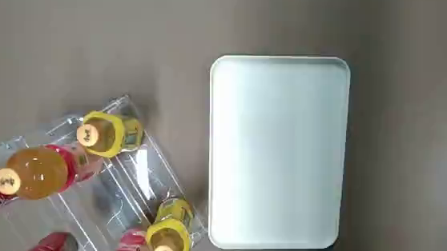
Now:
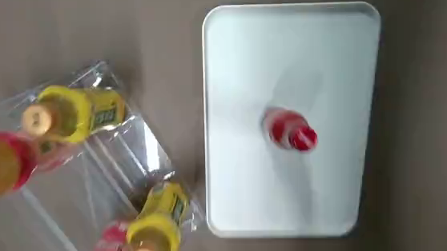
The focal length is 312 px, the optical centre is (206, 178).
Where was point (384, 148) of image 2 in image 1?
[359, 173]
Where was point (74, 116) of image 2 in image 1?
[112, 135]
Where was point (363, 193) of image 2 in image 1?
[342, 212]
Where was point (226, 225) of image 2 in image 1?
[225, 238]
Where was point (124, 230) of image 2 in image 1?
[142, 234]
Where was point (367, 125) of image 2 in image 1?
[343, 154]
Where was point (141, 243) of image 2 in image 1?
[158, 243]
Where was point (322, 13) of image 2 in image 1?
[305, 64]
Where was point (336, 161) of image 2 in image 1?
[319, 184]
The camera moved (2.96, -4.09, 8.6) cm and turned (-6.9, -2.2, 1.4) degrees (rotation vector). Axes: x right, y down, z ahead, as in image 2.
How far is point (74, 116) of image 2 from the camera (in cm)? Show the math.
Same point in image 1: (112, 135)
Lens distortion: small
With the camera's turn undone = (112, 135) rotated by (6.9, 2.2, -1.4) degrees = (121, 99)
Disparity in x = 121 − 74 = 47 px
Pixels from centre = 121 − 206 = -85 px
Depth = (focal length × move right − pixels from centre × move ahead) / disparity = (312 × 2.96 − (-85) × 8.6) / 47 = (923.52 − (-731)) / 47 = 1654.52 / 47 = 35.2 cm
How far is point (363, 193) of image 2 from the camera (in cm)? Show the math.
Same point in image 1: (342, 212)
Lens distortion: small
With the camera's turn undone = (342, 212) rotated by (6.9, 2.2, -1.4) degrees = (356, 171)
Disparity in y = 171 − 193 = -22 px
Pixels from centre = 171 − 178 = -7 px
Depth = (focal length × move down − pixels from centre × move ahead) / disparity = (312 × (-4.09) − (-7) × 8.6) / (-22) = (-1276.08 − (-60.2)) / (-22) = -1215.88 / (-22) = 55.3 cm
